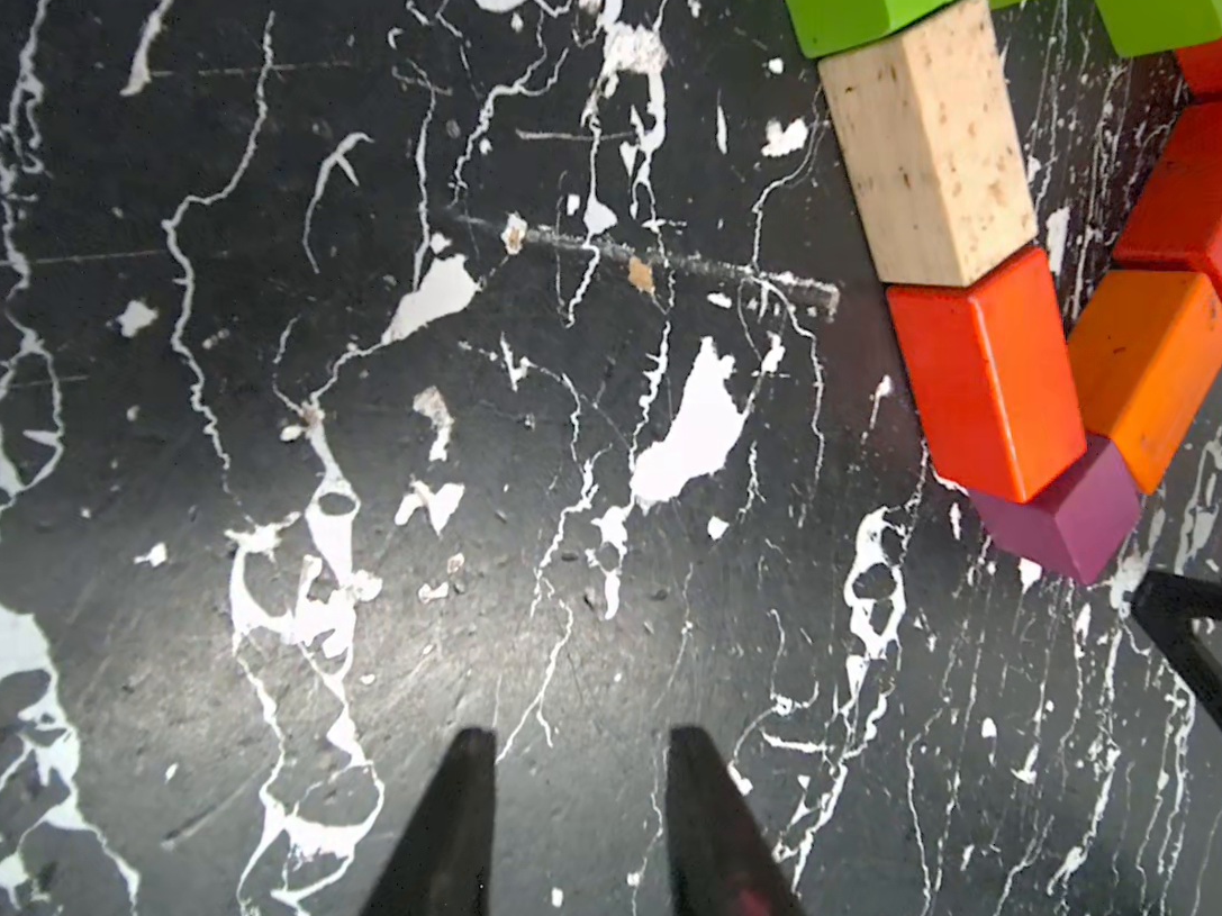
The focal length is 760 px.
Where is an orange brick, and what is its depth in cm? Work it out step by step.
Location: (980, 337)
Edge pixels: (969, 287), (1029, 499)
Apparent size = √((1029 − 969)² + (499 − 287)²) = 220 px
Actual size ≈ 5.9 cm
Depth = focal length × actual size ÷ apparent size = 760 × 5.9 ÷ 220 = 20.4 cm
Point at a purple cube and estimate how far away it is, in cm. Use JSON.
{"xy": [1070, 529], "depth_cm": 21.1}
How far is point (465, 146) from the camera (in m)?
0.16
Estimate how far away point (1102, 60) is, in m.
0.24
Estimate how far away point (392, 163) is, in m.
0.15
